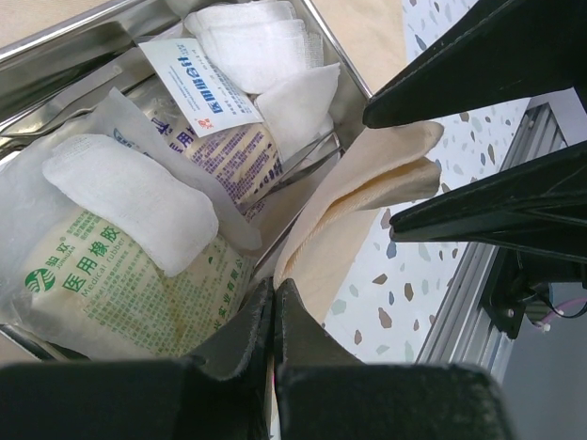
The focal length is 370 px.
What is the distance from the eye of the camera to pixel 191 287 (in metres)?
0.165

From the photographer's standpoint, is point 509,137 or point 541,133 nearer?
point 509,137

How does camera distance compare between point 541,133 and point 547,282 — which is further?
point 541,133

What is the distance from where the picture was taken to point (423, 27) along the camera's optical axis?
0.405 meters

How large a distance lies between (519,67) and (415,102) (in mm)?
34

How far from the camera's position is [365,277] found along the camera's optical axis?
11.61 inches

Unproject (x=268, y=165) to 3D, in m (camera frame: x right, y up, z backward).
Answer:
(-0.015, 0.034, -0.228)

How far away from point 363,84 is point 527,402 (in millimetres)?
421

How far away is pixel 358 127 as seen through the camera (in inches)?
11.05

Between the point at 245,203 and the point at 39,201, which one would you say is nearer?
the point at 39,201

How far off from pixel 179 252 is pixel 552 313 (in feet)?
1.593

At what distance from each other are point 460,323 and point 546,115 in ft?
1.393

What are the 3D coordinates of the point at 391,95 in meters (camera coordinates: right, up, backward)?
(0.033, 0.042, -0.123)

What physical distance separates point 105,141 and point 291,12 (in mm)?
149

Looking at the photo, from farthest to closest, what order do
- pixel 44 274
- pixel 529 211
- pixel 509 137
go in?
pixel 509 137 > pixel 44 274 > pixel 529 211

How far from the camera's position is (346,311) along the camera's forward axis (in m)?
0.278

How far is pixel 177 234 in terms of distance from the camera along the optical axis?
0.164 m

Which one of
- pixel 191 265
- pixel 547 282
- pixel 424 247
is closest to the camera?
pixel 191 265

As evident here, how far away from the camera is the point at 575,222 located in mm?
99

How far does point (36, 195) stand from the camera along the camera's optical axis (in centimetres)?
14.1

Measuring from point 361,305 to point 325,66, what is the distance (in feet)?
0.590

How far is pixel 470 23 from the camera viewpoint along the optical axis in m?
0.105

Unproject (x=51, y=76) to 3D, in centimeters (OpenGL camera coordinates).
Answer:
(-11.4, 6.8, -17.3)
